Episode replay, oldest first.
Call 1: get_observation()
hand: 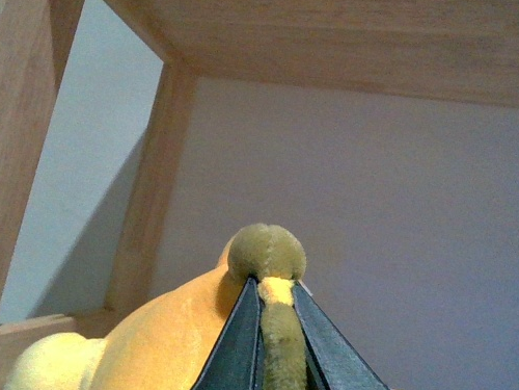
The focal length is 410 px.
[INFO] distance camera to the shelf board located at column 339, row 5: 33 cm.
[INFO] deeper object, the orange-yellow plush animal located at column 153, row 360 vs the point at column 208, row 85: The point at column 208, row 85.
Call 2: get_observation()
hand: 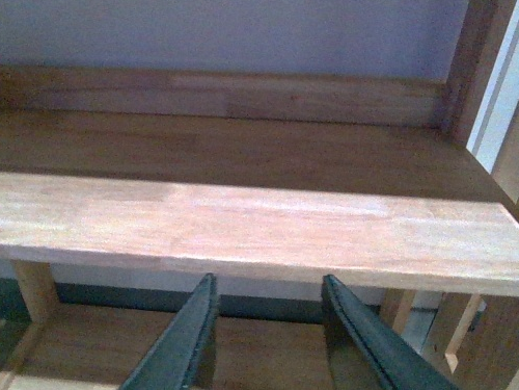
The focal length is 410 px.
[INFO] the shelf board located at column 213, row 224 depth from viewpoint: 35 cm.
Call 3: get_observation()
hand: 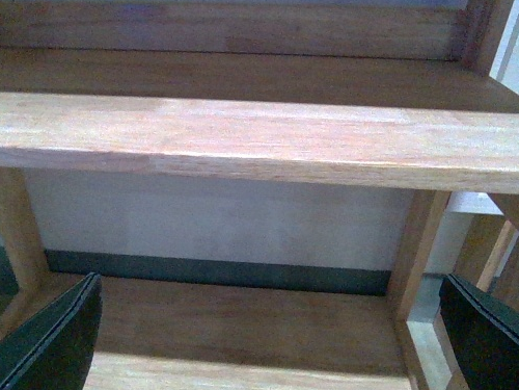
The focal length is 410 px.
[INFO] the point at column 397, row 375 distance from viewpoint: 61 cm.
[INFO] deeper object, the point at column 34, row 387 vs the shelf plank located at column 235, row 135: The shelf plank located at column 235, row 135.
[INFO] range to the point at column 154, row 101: 36 cm.
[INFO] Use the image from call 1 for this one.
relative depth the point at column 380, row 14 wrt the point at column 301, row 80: -18 cm.
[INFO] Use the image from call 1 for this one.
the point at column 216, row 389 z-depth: 6 cm.
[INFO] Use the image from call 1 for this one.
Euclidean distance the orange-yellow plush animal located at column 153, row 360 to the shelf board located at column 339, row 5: 31 cm.
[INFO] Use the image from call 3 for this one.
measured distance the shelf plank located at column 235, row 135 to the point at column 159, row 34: 28 cm.
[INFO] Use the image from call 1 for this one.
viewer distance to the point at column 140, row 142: 59 cm.
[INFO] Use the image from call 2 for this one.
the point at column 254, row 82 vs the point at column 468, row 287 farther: The point at column 254, row 82.
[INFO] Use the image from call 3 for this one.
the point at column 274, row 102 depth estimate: 37 cm.
